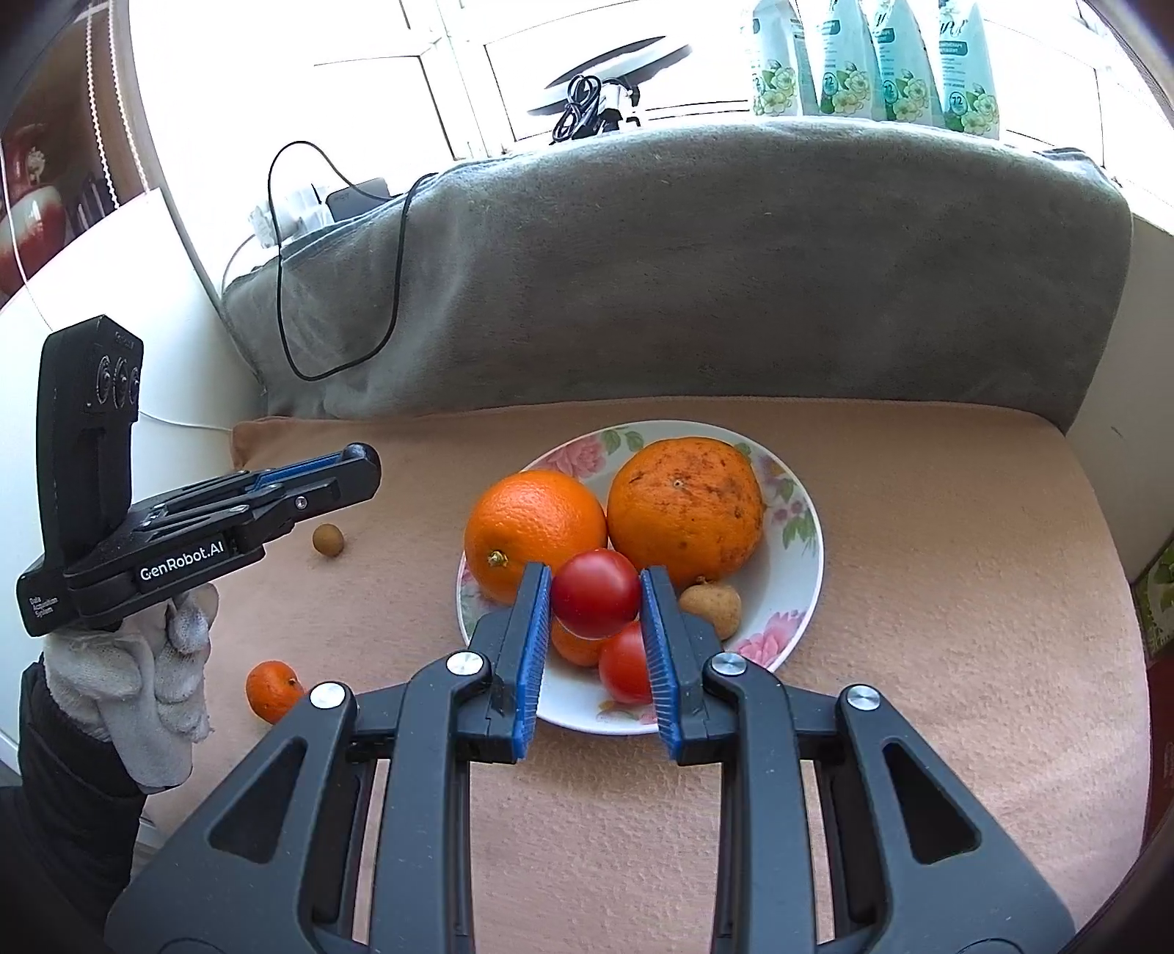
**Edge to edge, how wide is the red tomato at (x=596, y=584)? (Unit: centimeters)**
2.4 cm

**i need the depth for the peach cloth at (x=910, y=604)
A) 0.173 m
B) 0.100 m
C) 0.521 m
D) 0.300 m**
A)

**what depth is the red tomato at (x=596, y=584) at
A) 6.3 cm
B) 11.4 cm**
B)

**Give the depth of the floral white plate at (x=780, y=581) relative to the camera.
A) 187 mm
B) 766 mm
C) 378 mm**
A)

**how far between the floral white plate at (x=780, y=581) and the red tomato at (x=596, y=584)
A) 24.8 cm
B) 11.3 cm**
B)

